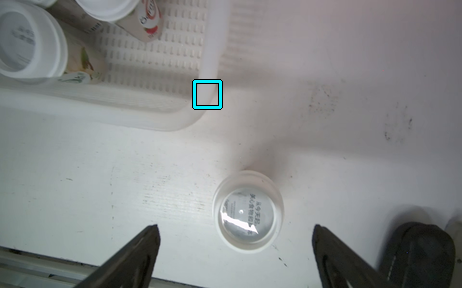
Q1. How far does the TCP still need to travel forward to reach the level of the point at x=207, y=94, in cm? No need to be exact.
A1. 6 centimetres

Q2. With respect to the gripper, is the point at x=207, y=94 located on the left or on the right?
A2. left

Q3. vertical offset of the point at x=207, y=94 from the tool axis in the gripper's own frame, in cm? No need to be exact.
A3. 6 centimetres up

